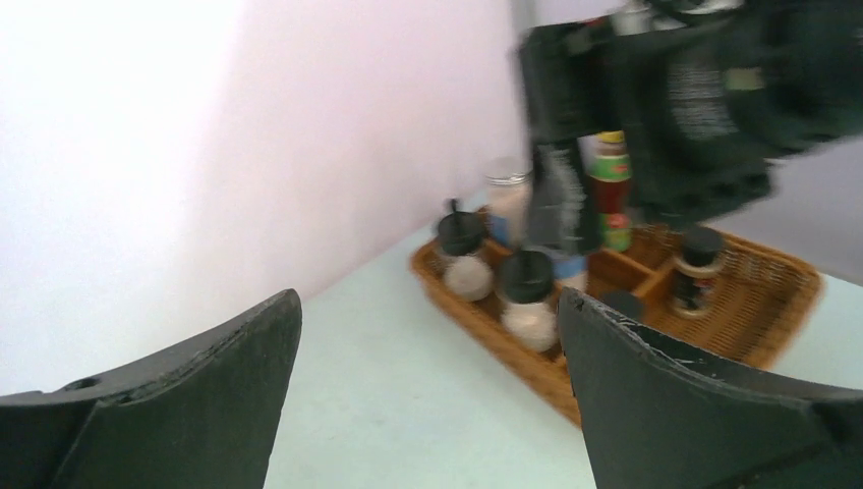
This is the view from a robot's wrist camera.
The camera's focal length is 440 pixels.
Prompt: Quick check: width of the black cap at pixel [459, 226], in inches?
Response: About 2.4 inches

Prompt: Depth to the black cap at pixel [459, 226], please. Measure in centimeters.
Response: About 54.5 centimeters

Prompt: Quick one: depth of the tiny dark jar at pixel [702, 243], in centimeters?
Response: About 44.4 centimeters

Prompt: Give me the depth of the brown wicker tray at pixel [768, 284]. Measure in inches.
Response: About 19.3 inches

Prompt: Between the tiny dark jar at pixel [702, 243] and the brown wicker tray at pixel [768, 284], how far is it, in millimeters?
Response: About 124 millimeters

